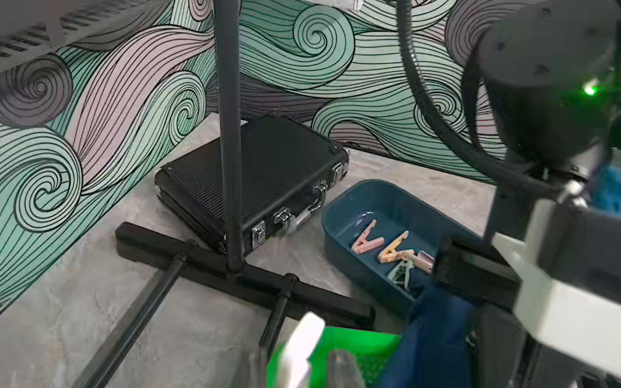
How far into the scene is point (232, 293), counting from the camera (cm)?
54.9 cm or so.
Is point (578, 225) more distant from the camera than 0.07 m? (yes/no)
yes
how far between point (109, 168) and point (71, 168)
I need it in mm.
80 mm
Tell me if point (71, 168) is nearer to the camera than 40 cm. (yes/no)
no
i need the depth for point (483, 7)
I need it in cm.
Point (483, 7) sits about 68.5 cm away.
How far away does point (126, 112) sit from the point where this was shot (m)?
That's 0.648 m.
